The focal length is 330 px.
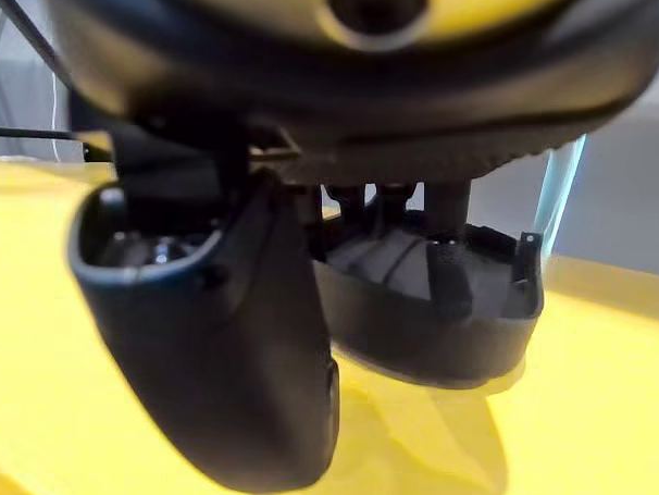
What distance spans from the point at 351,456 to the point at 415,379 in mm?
41

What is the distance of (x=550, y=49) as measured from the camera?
4.8 centimetres

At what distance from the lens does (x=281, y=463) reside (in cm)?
7.1

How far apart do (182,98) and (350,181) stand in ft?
0.127

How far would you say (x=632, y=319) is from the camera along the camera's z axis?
0.228m

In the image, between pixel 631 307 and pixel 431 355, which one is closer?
pixel 431 355

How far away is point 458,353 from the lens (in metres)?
0.126

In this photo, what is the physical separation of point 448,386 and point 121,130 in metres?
0.132

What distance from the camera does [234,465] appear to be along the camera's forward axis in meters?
0.068

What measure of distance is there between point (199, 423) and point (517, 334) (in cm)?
11.8

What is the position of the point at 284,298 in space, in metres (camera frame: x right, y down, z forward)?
(-0.009, 0.010, 0.066)

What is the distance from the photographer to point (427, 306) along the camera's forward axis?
4.84 inches

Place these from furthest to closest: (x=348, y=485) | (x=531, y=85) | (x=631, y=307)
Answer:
(x=631, y=307) → (x=348, y=485) → (x=531, y=85)

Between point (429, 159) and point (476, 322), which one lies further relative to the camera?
point (476, 322)

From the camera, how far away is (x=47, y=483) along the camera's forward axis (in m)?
0.084

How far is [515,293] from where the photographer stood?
0.527 ft

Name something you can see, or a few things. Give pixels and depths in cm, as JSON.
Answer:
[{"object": "housing", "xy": [420, 323], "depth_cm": 12.4}]

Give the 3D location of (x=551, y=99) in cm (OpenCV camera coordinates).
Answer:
(3.6, -2.4, 5.2)
